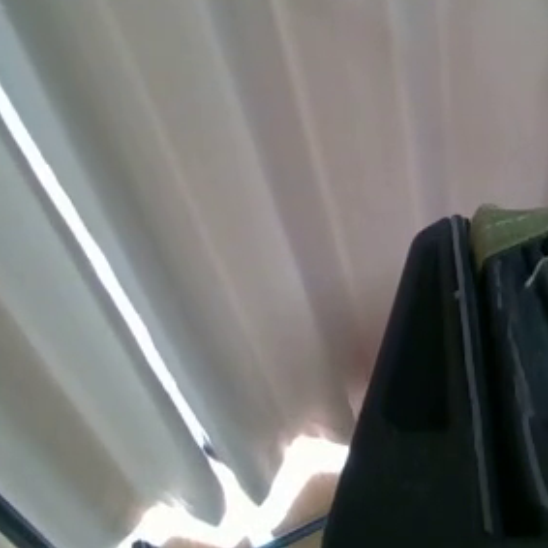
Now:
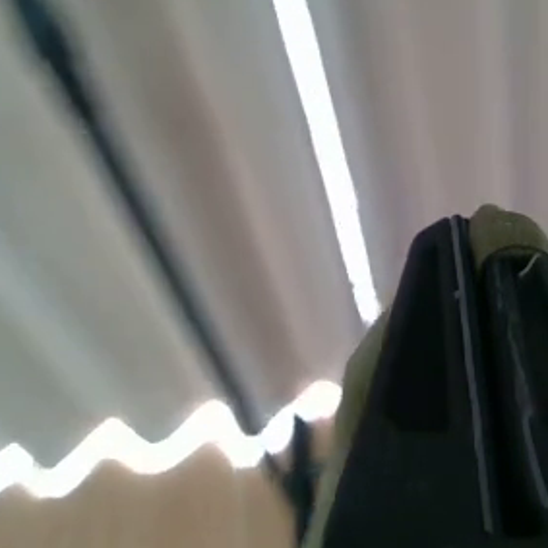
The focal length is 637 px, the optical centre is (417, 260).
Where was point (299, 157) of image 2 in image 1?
[76, 292]
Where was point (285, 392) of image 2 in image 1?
[119, 524]
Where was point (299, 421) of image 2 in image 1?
[146, 545]
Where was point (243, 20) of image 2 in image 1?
out of view
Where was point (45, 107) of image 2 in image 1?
out of view
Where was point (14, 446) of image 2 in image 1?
out of view
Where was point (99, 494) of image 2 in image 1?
out of view
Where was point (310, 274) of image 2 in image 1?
[117, 400]
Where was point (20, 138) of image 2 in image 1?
out of view
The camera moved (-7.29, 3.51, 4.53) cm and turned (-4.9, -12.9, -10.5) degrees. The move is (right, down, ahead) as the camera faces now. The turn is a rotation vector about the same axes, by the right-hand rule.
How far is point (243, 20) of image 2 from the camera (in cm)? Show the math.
Same point in image 1: out of view, so can't triangulate
Estimated depth ≈ 61.0 cm
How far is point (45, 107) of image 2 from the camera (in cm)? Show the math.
Same point in image 1: out of view, so can't triangulate
Estimated depth ≈ 66.7 cm
